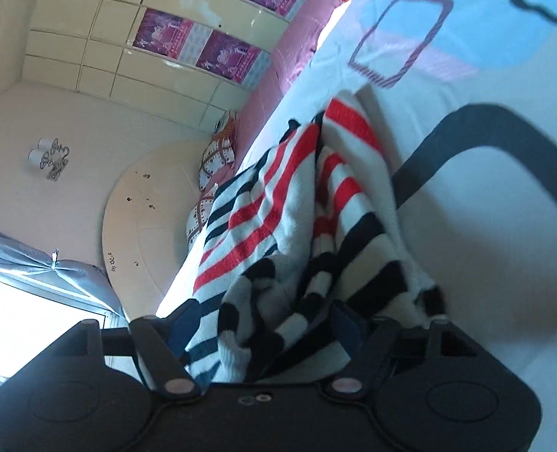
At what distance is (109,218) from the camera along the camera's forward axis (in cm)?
148.3

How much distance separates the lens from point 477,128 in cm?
12.1

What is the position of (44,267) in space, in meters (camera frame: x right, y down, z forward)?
(-1.195, 0.196, 1.075)

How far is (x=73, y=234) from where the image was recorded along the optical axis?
1355 mm

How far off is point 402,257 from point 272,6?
8.273 ft

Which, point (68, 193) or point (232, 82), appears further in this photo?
point (232, 82)

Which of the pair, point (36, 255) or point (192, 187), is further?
point (192, 187)

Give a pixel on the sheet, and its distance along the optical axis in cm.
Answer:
(500, 207), 10.3 cm

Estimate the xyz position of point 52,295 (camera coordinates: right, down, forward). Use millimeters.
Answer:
(-1178, 348, 1108)

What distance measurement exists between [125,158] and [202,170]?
647 mm

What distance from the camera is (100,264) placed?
4.438ft

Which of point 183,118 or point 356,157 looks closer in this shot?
point 356,157

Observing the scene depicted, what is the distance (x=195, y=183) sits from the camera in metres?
2.030

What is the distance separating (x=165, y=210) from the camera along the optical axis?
5.717 ft

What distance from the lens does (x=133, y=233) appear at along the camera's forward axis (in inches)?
59.62

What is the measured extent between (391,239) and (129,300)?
4.659 ft

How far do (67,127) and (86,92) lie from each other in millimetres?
606

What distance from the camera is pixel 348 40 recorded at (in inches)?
10.98
